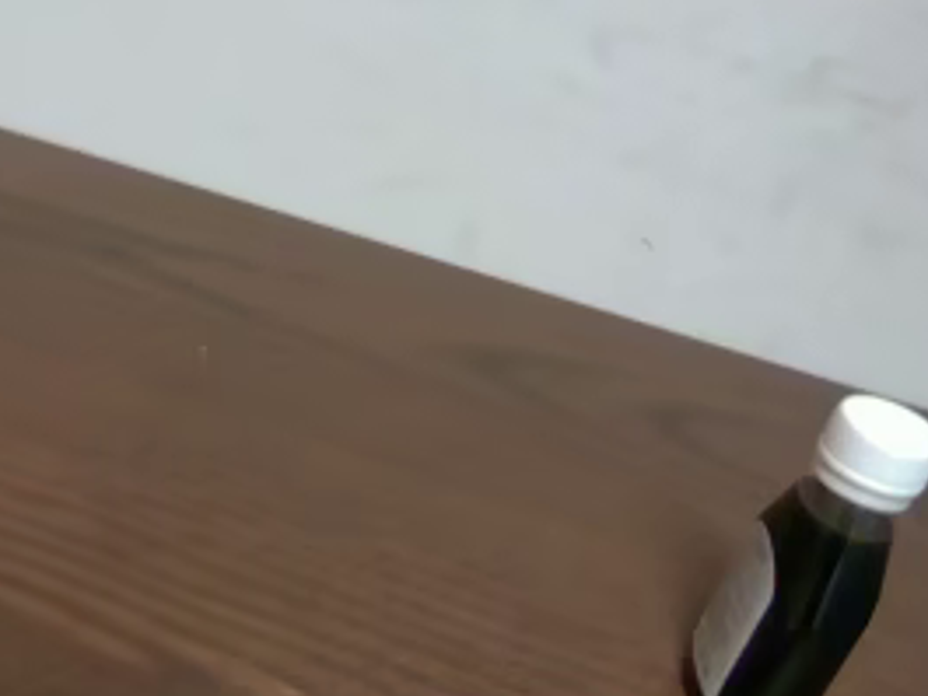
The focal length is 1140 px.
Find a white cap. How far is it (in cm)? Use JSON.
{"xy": [877, 442], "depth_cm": 30.8}
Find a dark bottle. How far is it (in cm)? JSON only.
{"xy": [782, 620], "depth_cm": 33.2}
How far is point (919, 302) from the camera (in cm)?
55.7
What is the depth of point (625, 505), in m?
0.454
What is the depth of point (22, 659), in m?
0.325
